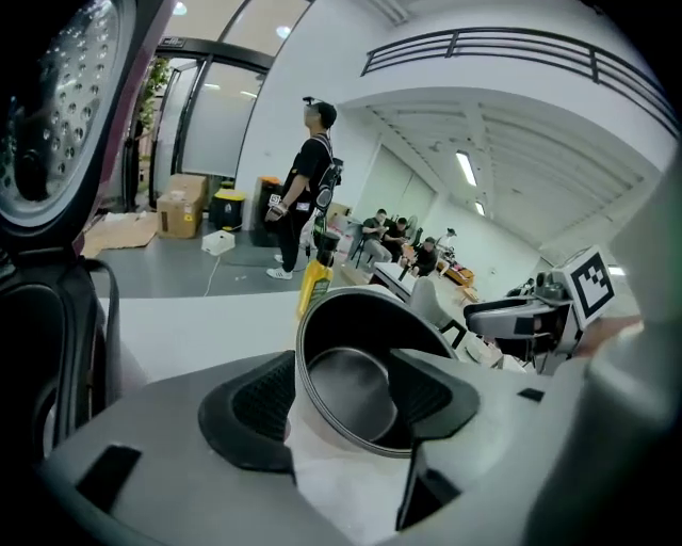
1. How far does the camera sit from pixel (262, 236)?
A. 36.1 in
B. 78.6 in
B
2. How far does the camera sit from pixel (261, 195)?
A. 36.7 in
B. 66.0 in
B
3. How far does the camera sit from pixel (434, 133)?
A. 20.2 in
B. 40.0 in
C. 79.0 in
C
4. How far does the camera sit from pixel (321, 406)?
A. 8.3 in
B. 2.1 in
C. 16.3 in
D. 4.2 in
D
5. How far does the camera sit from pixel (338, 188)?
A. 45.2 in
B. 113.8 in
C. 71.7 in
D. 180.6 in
B
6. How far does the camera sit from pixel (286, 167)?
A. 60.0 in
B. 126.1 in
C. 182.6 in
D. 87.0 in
D
